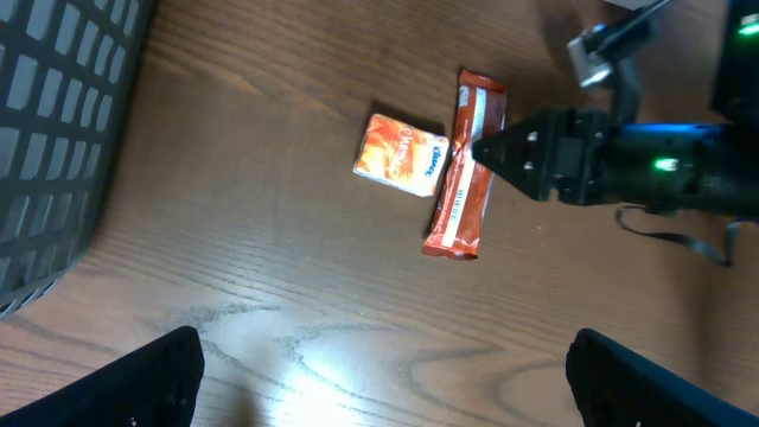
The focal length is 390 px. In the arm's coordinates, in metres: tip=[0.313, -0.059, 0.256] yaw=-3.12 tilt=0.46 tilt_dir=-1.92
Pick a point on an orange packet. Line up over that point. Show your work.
Orange packet: pixel (452, 242)
Where the gripper would land: (330, 241)
Offset right in the picture ≈ 0.108 m
Offset up in the picture ≈ 0.002 m
Picture right, in the arm's axes = (cos(yaw), sin(yaw)) = (cos(-3.12), sin(-3.12)) = (-1.000, -0.022)
Picture up, in the arm's axes = (-sin(yaw), cos(yaw)) = (0.022, -1.000)
Move = offset right × picture right + offset up × picture up = 0.108 × (-1.000, -0.022) + 0.002 × (0.022, -1.000) = (-0.108, -0.004) m
Goal = tip + move = (0.313, -0.059) + (-0.108, -0.004) = (0.205, -0.063) m
Distance to move = √((-0.108)² + (-0.004)²) = 0.108 m
Already lined up (within 0.02 m)? 0.108 ≥ 0.02, so no
